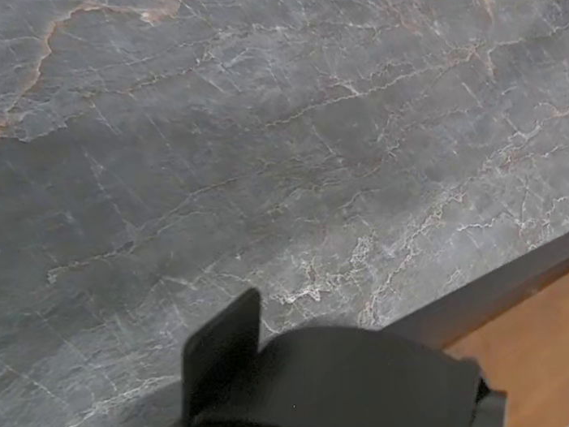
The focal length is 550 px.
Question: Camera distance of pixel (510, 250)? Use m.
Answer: approx. 0.348 metres

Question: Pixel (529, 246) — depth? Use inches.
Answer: approx. 14.0 inches

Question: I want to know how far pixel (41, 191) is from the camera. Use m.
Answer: approx. 0.281 metres

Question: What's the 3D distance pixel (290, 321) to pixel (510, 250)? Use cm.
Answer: approx. 16.3 centimetres

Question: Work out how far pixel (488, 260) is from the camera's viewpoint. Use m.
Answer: approx. 0.337 metres

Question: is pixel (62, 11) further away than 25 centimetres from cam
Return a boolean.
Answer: true

